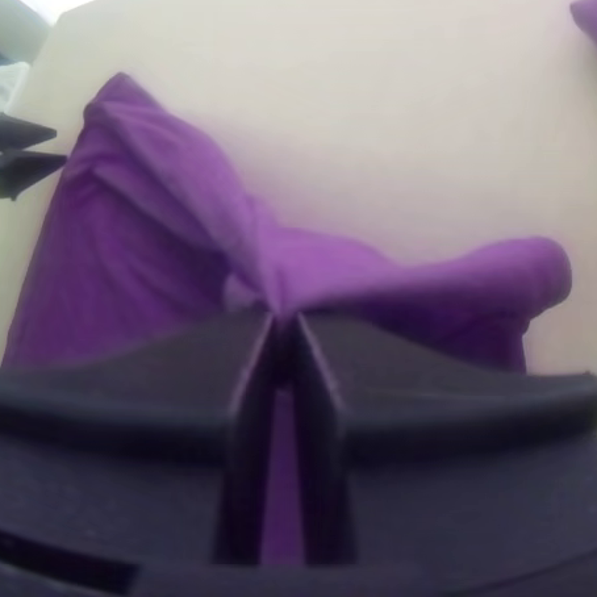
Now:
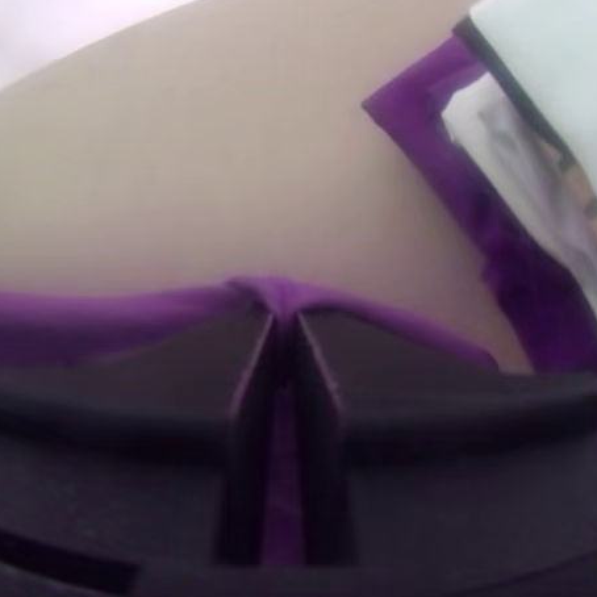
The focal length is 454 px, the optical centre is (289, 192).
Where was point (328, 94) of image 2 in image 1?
[525, 8]
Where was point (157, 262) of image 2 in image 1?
[345, 115]
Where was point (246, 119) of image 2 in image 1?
[452, 13]
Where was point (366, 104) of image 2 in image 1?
[573, 6]
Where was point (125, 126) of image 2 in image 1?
[322, 6]
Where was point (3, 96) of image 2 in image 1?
out of view
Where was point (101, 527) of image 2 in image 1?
on the gripper
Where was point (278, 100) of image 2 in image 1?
[482, 5]
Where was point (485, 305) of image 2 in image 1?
out of view
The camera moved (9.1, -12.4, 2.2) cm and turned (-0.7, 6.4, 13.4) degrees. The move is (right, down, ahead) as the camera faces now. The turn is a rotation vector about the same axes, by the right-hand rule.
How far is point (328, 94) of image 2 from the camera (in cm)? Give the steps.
Same point in image 1: (525, 8)
Lens distortion: too large to triangulate
Depth by eye ≈ 30.5 cm
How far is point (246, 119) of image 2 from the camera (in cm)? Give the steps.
Same point in image 1: (452, 13)
Lens distortion: too large to triangulate
Depth by eye ≈ 33.0 cm
